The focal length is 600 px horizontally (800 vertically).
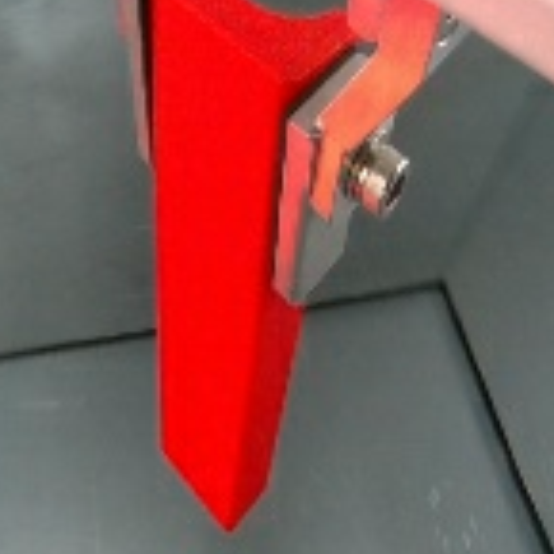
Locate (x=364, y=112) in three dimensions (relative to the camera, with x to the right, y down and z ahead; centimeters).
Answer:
(1.6, -2.3, 11.3)

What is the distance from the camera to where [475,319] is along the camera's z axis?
0.410m

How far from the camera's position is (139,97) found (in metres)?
0.148

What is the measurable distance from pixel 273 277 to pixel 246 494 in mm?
99

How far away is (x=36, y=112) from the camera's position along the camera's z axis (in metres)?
0.339

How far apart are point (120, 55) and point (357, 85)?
0.268m

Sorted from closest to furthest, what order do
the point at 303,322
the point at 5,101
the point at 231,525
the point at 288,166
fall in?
the point at 288,166 < the point at 231,525 < the point at 5,101 < the point at 303,322

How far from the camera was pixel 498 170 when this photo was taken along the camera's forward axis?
1.412 ft

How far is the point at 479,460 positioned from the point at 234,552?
15.9cm

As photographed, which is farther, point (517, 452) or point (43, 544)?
point (517, 452)

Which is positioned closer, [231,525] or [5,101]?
[231,525]

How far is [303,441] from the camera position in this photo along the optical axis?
0.367 meters

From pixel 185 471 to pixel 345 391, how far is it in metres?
0.178

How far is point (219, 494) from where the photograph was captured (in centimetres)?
21.6

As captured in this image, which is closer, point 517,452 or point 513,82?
point 517,452

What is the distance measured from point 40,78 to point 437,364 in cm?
28.5

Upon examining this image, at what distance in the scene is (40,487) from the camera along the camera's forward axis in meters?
0.325

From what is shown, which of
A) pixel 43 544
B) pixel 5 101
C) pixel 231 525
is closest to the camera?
pixel 231 525

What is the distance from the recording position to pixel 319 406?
1.244ft

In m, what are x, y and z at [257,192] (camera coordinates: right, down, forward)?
(-0.004, -0.014, 0.130)

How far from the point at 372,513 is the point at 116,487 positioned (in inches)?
5.87

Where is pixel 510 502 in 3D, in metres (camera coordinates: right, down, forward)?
(0.138, 0.102, 0.369)

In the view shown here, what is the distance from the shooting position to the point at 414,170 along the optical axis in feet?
1.355
